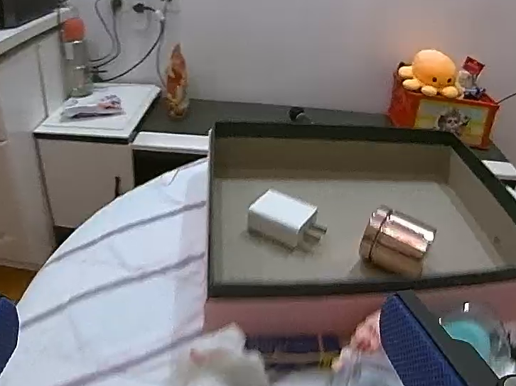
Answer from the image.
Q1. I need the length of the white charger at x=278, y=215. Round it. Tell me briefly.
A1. Probably 3 in.

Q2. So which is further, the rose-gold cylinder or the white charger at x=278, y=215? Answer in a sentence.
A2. I think the white charger.

